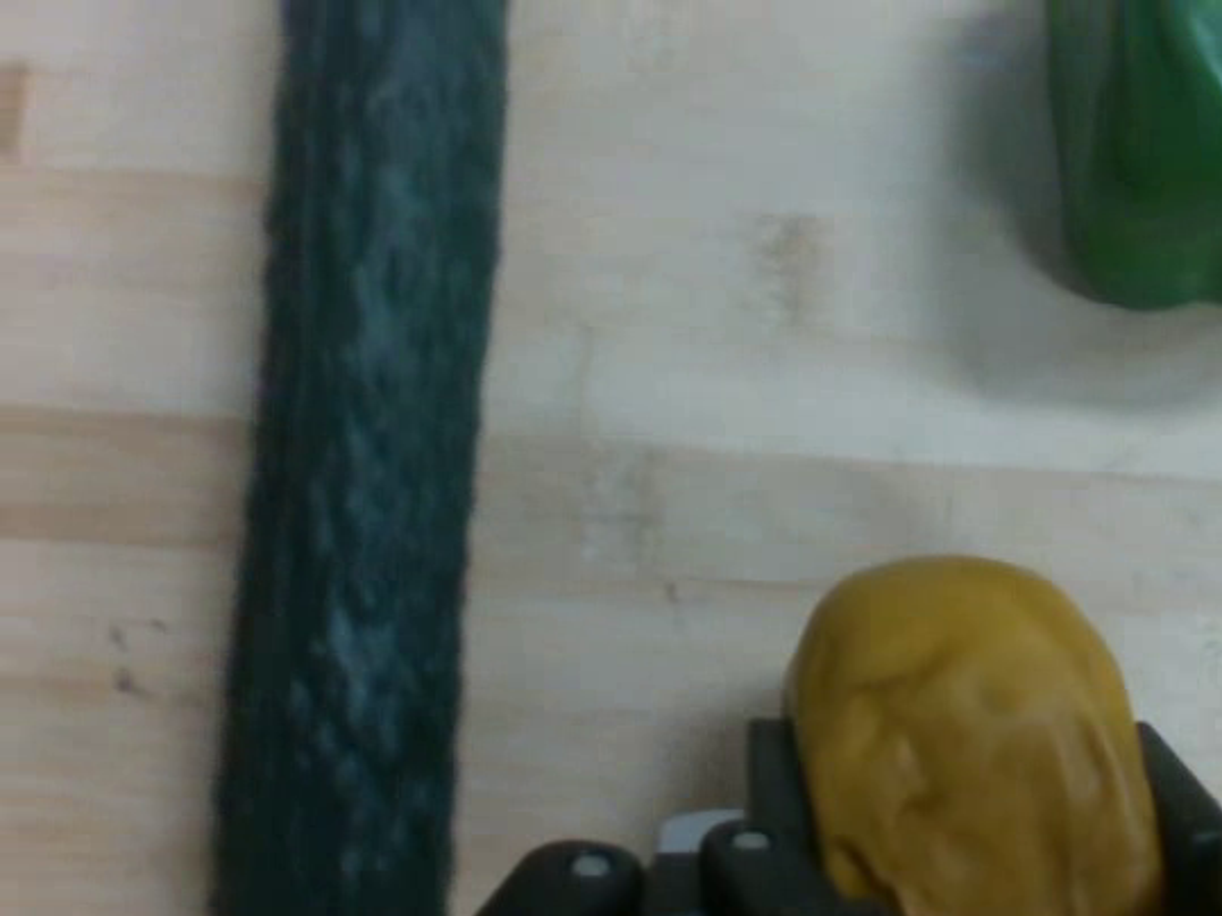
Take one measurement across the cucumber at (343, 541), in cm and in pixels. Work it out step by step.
True size ≈ 3.3 cm
Edges: (246, 534), (466, 551)
Size in pixels = sqrt((466 - 246)^2 + (551 - 534)^2) = 221 px
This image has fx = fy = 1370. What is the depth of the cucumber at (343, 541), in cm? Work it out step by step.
Distance from the camera = focal length * true size / size in pixels = 1370 * 3.3 / 221 = 20.5 cm
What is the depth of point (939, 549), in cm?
24.3
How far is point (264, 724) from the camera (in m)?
0.20
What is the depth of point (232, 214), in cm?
25.5
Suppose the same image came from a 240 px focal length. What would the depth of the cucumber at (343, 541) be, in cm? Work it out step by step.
Distance from the camera = focal length * true size / size in pixels = 240 * 3.3 / 221 = 3.6 cm
